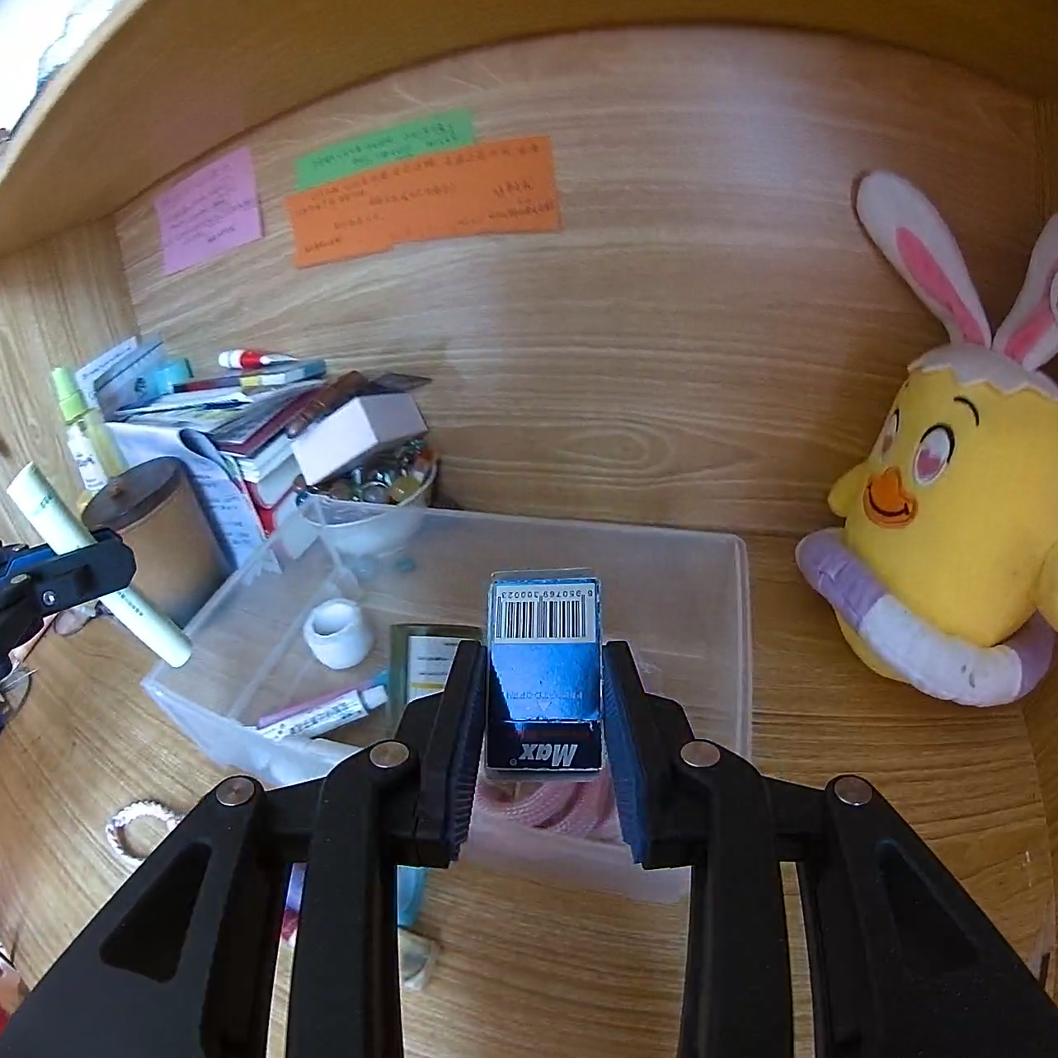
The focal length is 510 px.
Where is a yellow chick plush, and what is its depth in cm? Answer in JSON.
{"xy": [952, 571], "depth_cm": 16.4}
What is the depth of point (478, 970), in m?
0.15
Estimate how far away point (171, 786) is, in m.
0.21
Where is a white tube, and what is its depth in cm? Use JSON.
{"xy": [146, 624], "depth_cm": 15.0}
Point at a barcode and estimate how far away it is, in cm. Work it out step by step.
Position in the image: (531, 613)
Edges: (495, 613), (595, 611)
Size in pixels = √((595 − 495)² + (613 − 611)²) = 100 px
Real size ≈ 2.4 cm
Depth = focal length × real size ÷ size in pixels = 510 × 2.4 ÷ 100 = 12.2 cm
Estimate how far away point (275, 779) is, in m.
0.21
